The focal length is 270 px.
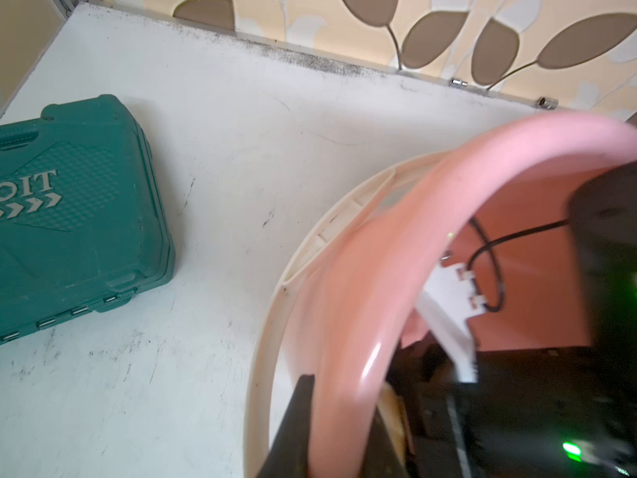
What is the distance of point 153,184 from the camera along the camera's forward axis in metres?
0.278

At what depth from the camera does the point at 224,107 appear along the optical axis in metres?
0.362

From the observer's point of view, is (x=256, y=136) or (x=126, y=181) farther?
(x=256, y=136)

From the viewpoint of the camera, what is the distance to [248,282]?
289 mm

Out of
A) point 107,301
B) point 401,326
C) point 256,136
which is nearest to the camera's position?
point 401,326

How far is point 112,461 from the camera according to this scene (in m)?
0.230

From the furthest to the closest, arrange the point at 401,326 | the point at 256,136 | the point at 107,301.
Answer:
the point at 256,136, the point at 107,301, the point at 401,326

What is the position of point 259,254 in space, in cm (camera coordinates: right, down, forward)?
(-6.4, 1.6, 30.0)

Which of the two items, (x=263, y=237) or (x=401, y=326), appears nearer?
(x=401, y=326)

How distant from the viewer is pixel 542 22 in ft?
1.166

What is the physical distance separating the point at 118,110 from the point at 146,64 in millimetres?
143

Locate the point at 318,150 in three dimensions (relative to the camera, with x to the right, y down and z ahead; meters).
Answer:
(0.001, -0.110, 0.354)

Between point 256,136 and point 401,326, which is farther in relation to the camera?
point 256,136

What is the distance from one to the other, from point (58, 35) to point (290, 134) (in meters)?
0.335

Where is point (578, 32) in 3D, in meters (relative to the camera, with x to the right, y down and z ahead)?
(0.371, -0.275, 0.357)

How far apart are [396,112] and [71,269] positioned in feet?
1.332

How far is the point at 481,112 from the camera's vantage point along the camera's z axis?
406 millimetres

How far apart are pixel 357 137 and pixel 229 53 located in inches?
8.72

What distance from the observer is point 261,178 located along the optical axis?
332mm

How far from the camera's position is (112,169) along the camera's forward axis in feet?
0.839

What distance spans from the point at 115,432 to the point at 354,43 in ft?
1.750

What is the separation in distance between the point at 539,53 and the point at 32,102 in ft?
2.267

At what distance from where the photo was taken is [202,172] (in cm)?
32.6
